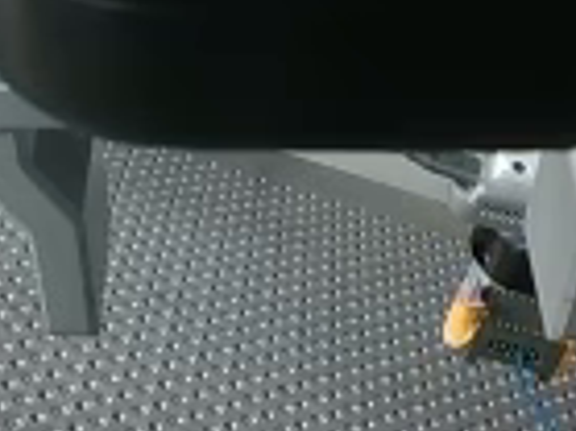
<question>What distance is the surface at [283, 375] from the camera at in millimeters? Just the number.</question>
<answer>739</answer>
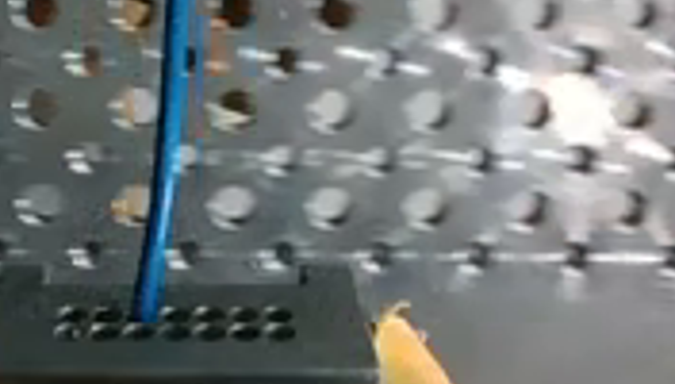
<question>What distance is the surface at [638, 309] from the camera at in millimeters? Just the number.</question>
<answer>253</answer>
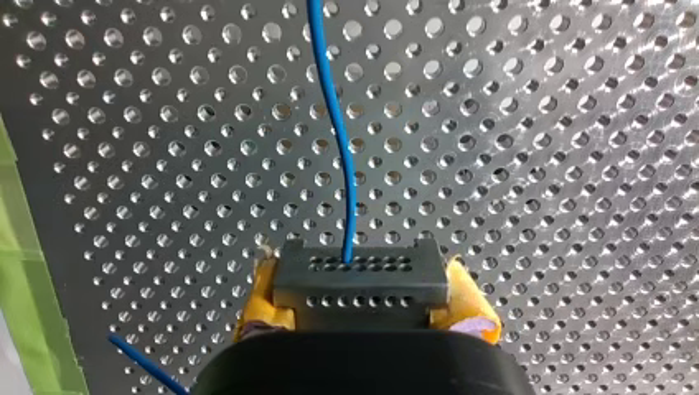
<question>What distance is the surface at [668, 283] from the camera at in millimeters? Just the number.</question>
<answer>313</answer>
